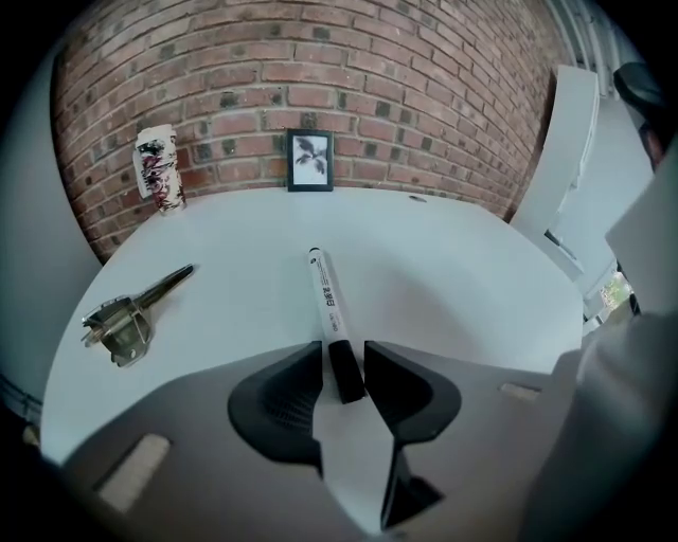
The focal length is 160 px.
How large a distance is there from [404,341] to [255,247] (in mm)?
196

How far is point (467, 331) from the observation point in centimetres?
12.9

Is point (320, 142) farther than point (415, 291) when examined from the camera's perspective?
Yes

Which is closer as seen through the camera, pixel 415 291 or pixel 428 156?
pixel 415 291

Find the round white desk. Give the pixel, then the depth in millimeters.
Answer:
(477, 275), 196 millimeters

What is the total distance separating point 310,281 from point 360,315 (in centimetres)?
6.0

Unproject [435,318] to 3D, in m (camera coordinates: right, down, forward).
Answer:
(0.093, 0.048, 0.140)

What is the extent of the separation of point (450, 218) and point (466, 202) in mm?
410

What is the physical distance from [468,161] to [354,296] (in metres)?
0.75

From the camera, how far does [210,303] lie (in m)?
0.12

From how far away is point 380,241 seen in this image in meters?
0.23

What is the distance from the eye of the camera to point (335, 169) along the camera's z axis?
1.313ft

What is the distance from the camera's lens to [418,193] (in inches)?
20.60

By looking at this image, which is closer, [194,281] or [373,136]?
[194,281]

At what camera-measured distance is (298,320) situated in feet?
0.42

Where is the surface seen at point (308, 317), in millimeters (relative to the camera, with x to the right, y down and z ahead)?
(-27, 41, 131)

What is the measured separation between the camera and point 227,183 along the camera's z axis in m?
0.34

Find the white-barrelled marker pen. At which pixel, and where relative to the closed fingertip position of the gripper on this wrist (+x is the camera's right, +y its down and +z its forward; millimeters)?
[326, 291], offset (-20, -33, 34)

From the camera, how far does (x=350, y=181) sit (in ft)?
1.43
